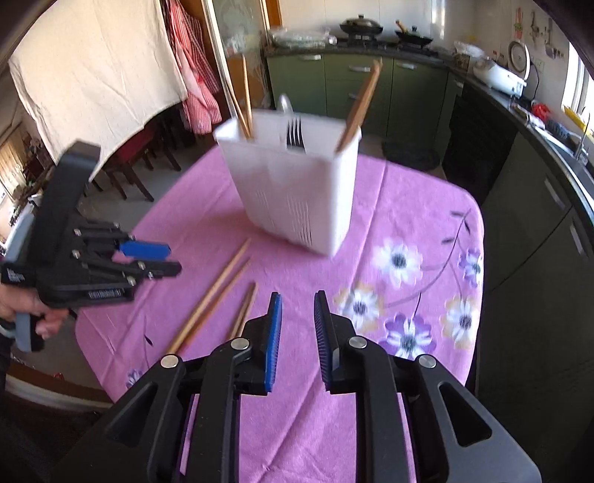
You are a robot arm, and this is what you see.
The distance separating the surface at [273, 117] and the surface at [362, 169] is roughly 22.4 centimeters.
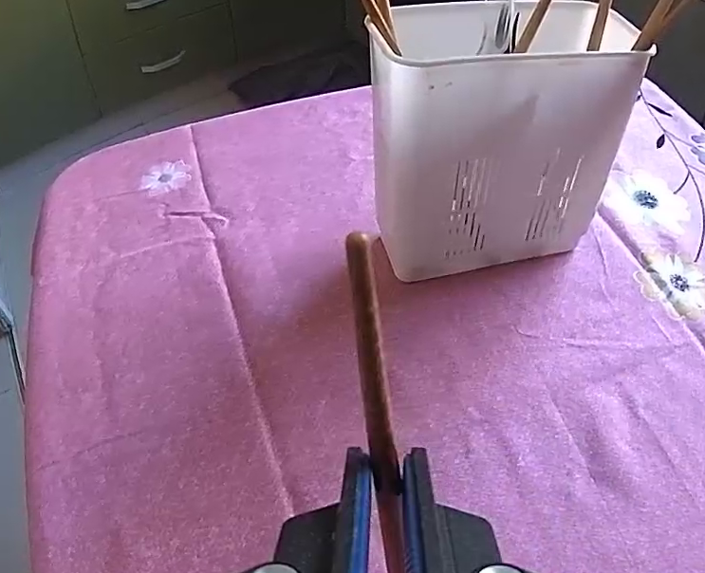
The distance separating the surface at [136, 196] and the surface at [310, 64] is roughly 160.2 centimeters.
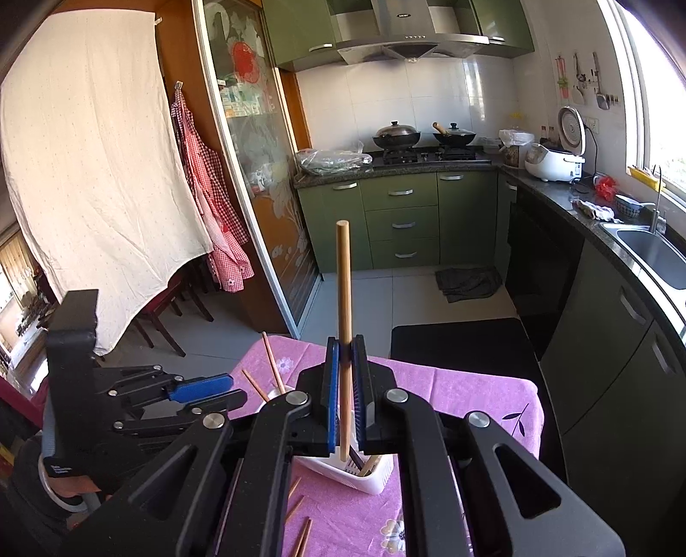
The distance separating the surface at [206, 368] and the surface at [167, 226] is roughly 94.3 centimeters.
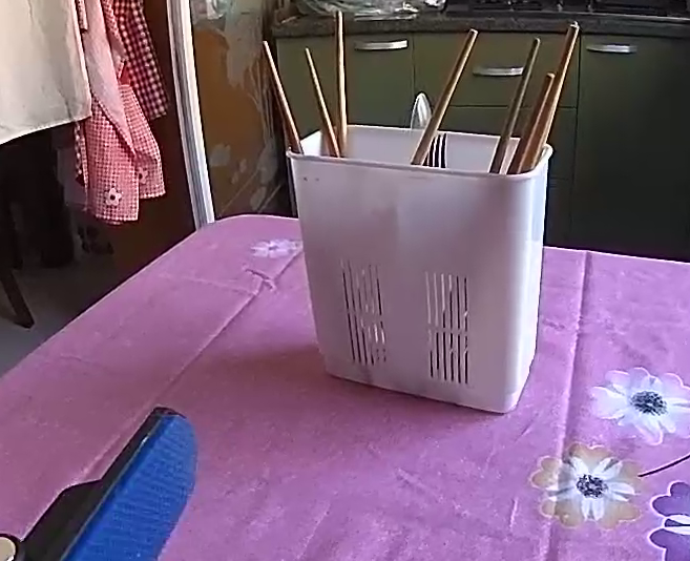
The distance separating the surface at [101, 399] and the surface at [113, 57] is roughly 100.3 centimeters.
